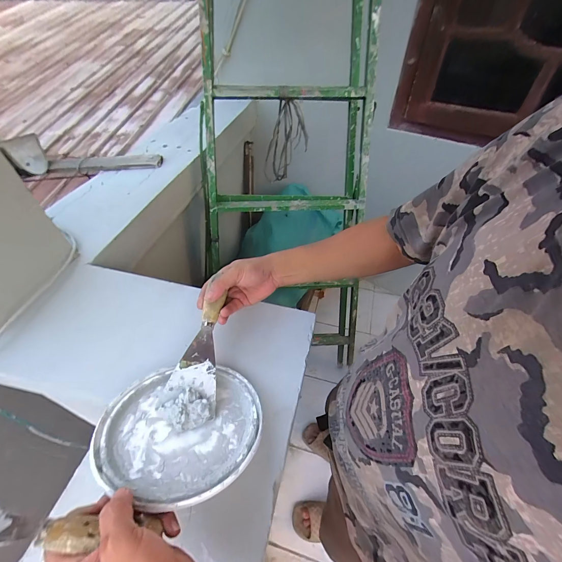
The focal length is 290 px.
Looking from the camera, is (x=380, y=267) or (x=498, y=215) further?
(x=380, y=267)

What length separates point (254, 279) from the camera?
42.4 centimetres

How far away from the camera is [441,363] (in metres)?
0.222

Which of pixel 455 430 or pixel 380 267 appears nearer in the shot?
pixel 455 430

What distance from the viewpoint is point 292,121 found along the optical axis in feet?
2.701

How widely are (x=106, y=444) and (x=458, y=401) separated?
1.081ft

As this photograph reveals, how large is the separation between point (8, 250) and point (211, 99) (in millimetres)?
556

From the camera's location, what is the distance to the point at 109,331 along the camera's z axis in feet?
1.687

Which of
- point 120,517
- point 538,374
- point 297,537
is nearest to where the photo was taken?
point 538,374

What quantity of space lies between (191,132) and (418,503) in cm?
117.0

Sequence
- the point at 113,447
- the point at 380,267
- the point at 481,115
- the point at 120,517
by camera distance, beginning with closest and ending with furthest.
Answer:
the point at 120,517, the point at 113,447, the point at 380,267, the point at 481,115

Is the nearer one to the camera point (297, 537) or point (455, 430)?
point (455, 430)

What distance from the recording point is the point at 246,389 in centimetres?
37.1

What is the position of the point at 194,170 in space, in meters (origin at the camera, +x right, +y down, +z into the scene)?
(-0.261, -0.335, 0.866)

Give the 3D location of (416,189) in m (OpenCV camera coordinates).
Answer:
(0.671, -0.456, 1.421)

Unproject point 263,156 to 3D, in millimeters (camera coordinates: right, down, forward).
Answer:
(-84, -600, 1374)

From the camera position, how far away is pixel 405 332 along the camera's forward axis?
26.7cm

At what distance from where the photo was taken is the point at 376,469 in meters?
0.270

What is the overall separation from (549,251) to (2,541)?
1.372ft

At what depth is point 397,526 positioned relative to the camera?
267 millimetres

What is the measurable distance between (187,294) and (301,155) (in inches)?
26.83

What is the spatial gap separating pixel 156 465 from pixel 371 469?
0.213m

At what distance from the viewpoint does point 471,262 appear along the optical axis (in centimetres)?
21.8
